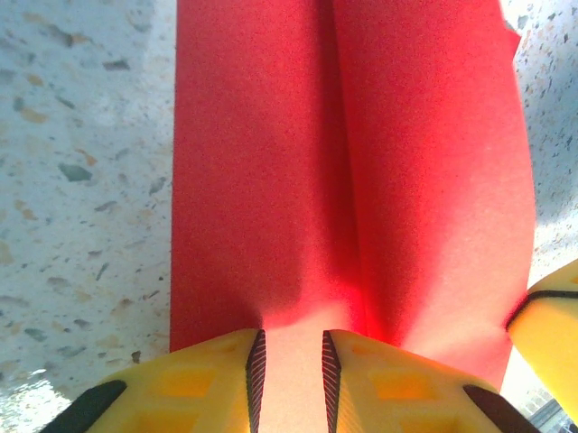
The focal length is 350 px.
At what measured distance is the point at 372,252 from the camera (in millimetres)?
92

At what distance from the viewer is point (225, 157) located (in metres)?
0.066

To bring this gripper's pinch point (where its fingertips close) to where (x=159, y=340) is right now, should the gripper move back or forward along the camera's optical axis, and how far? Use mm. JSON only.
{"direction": "back", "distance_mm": 17}

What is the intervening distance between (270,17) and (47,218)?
4.9 cm

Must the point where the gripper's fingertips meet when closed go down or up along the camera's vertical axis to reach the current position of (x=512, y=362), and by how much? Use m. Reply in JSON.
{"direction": "down", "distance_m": 0.066}

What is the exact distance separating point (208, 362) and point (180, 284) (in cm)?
1.7

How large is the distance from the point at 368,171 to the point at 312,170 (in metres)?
0.014

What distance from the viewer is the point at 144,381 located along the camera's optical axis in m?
0.063

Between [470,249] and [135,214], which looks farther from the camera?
[470,249]

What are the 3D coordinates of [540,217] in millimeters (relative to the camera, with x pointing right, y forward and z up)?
(115, 160, -1)

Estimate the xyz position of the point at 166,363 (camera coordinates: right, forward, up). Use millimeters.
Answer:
(-24, 69, -29)

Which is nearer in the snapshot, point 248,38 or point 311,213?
point 248,38

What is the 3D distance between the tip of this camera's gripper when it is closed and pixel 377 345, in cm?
2.5

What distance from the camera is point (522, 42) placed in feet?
0.326

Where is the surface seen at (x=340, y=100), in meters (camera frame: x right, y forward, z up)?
(0.011, 0.075, 0.025)

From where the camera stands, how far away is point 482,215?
8.4 cm

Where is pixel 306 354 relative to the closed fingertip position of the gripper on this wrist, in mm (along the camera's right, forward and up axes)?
(4, 11, -7)

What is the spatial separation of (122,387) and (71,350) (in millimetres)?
15

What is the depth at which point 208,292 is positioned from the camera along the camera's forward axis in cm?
7.7

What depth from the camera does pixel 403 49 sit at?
0.238 feet

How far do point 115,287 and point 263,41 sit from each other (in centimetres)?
5.3

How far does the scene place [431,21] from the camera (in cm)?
7.3

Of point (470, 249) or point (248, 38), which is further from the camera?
point (470, 249)

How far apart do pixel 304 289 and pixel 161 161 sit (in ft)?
0.164

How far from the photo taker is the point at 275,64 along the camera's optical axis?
0.211ft
